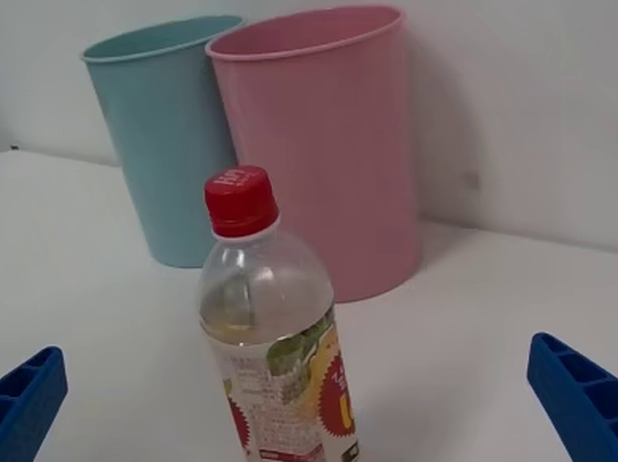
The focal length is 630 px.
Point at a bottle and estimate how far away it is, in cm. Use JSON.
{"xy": [283, 369], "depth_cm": 29.3}
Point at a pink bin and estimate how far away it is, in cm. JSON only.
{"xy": [323, 145], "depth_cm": 47.8}
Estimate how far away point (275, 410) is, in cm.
30.4
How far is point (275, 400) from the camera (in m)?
0.301
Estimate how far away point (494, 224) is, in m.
0.602
